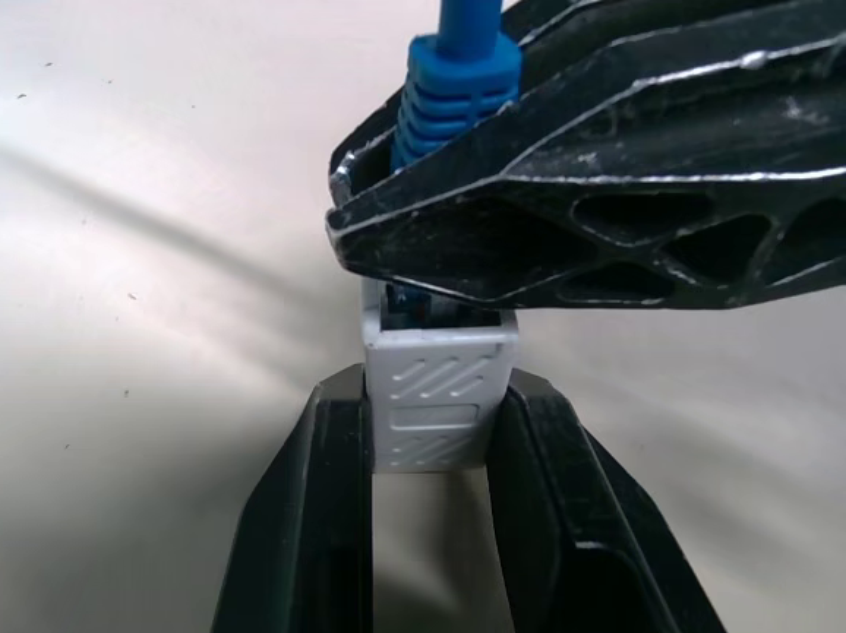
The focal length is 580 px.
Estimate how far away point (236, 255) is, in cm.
12.9
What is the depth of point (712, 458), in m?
0.10
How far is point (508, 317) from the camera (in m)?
0.07
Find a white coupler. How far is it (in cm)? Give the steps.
Pixel: (436, 417)
Edge pixels: (366, 375), (508, 375)
Size in the image = 508 - 366 = 142 px
Actual size ≈ 2.0 cm
Distance = focal length × actual size / size in the image = 580 × 2.0 / 142 = 8.2 cm
